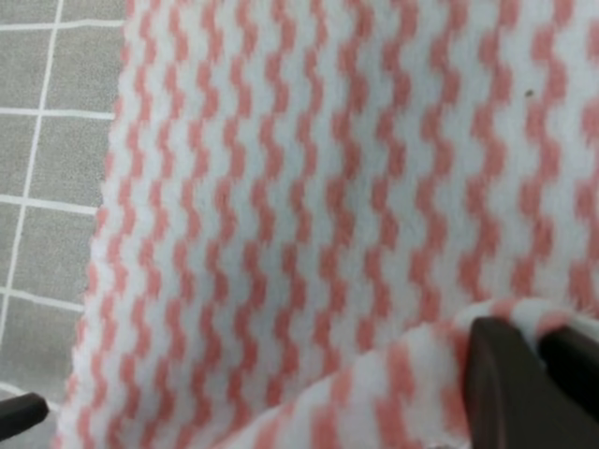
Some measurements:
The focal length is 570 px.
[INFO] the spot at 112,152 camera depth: 8.9in
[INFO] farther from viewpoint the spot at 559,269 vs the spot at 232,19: the spot at 232,19
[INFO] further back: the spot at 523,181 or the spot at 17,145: the spot at 17,145
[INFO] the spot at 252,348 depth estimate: 7.6in
